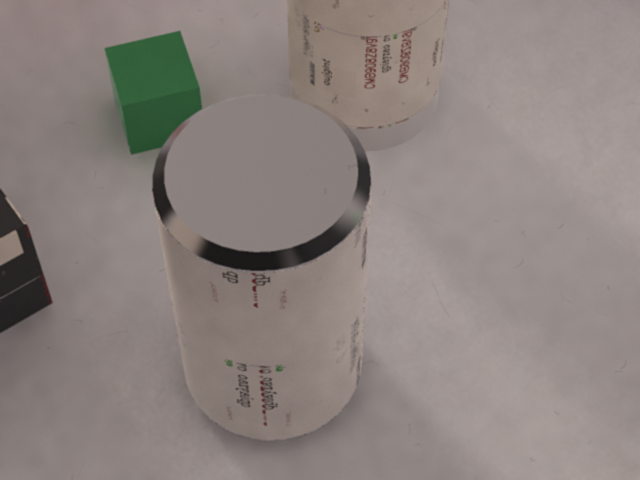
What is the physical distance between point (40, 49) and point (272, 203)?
9.24 inches

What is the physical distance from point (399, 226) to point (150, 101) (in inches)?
4.37

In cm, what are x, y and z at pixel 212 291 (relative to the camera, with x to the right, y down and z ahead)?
(-3.2, 1.5, 40.3)

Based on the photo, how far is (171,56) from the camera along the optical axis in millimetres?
546

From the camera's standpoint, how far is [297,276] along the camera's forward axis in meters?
0.39

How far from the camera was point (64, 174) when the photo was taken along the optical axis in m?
0.55

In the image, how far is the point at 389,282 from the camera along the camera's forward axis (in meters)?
0.52

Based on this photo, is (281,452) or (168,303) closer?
(281,452)

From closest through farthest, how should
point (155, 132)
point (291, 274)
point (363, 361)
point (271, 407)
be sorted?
point (291, 274), point (271, 407), point (363, 361), point (155, 132)

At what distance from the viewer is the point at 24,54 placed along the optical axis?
23.19 inches

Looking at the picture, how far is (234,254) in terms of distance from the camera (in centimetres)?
38.7

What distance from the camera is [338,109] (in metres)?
0.54

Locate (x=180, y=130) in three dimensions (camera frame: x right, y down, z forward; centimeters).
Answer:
(-4.3, -3.3, 41.2)

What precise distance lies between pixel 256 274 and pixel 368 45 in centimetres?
14.7

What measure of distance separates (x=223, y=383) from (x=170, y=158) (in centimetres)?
8.8

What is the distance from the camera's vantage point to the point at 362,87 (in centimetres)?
52.5

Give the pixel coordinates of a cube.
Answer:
(153,88)

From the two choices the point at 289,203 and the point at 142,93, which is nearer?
the point at 289,203
